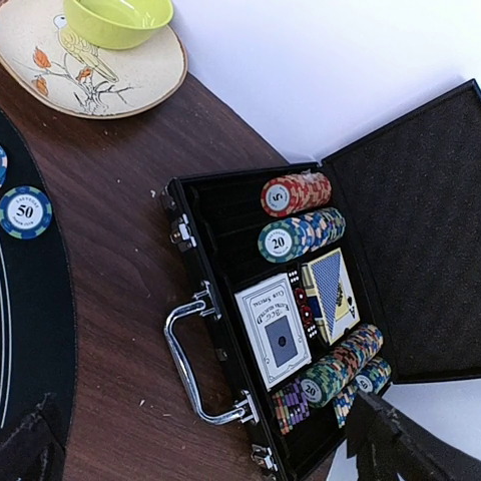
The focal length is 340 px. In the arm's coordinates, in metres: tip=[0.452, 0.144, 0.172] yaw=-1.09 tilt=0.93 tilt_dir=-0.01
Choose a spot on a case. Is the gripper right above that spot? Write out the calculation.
Case: pixel (424, 189)
Spot straight below the gripper: (90, 384)
Offset right in the picture ≈ 0.280 m
Offset up in the picture ≈ 0.169 m
Picture right, in the arm's axes = (cos(yaw), sin(yaw)) = (cos(-1.09), sin(-1.09)) = (0.462, -0.887)
Picture up, in the arm's axes = (-sin(yaw), cos(yaw)) = (0.887, 0.462)
Move = offset right × picture right + offset up × picture up = 0.280 × (0.462, -0.887) + 0.169 × (0.887, 0.462) = (0.279, -0.170) m
New position = tip + move = (0.452, 0.144) + (0.279, -0.170) = (0.731, -0.026) m
Length of the move = √(0.279² + (-0.170)²) = 0.327 m
Lined up (within 0.02 m)? 0.327 ≥ 0.02, so no
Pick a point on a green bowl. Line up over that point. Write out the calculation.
Green bowl: pixel (110, 24)
Spot straight below the gripper: (90, 384)
Offset right in the picture ≈ -0.036 m, after correcting for the viewing angle (in raw pixels, the point is right of the landing spot)
Offset up in the picture ≈ 0.275 m
Picture right, in the arm's axes = (cos(yaw), sin(yaw)) = (cos(-1.09), sin(-1.09)) = (0.462, -0.887)
Picture up, in the arm's axes = (-sin(yaw), cos(yaw)) = (0.887, 0.462)
Move = offset right × picture right + offset up × picture up = -0.036 × (0.462, -0.887) + 0.275 × (0.887, 0.462) = (0.227, 0.159) m
New position = tip + move = (0.452, 0.144) + (0.227, 0.159) = (0.679, 0.303) m
Length of the move = √(0.227² + 0.159²) = 0.277 m
Lined up already (within 0.02 m)? 0.277 ≥ 0.02, so no
